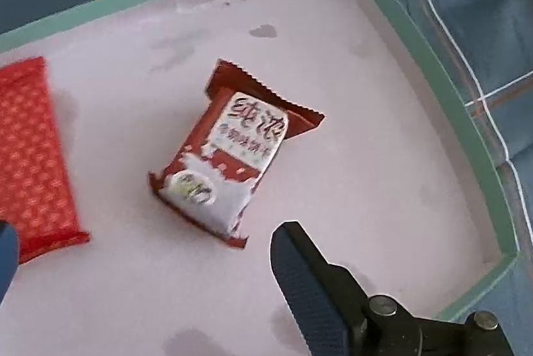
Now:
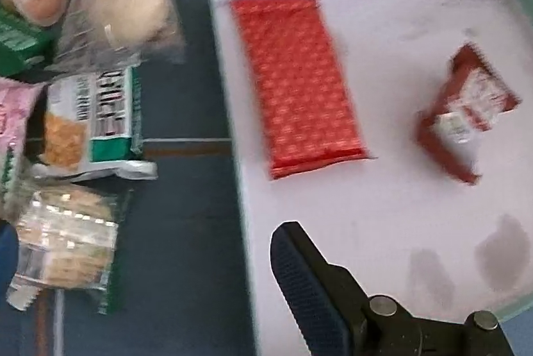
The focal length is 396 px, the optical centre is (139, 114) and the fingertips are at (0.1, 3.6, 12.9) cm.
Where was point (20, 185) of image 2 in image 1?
out of view
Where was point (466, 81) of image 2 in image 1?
[220, 116]
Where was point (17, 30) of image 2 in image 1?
out of view
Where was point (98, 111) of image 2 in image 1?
out of view
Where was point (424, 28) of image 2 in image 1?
[187, 48]
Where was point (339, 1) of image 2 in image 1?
[72, 51]
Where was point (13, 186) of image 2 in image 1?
out of view
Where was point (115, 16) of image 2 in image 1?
out of view
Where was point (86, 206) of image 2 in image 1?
out of view
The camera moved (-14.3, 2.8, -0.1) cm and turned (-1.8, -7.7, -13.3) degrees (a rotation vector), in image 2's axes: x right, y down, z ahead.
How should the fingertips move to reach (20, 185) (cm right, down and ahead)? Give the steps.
Match in image 1: out of view, so can't triangulate
Depth ≈ 19.6 cm
Right of the camera ≈ -6.2 cm
Down from the camera ≈ 3.7 cm
Offset = (right, down, depth) − fingertips = (-6.2, 3.7, 19.6) − (0.1, 3.6, 12.9) = (-6.3, 0.1, 6.7) cm
Between the fingers? no
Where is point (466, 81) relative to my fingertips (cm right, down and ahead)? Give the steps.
Match in image 1: (220, 116)
Lens distortion: too large to triangulate
Depth ≈ 18.7 cm
Right of the camera ≈ 20.7 cm
Down from the camera ≈ -2.1 cm
Offset = (right, down, depth) − fingertips = (20.7, -2.1, 18.7) − (0.1, 3.6, 12.9) = (20.6, -5.7, 5.8) cm
Between the fingers? no
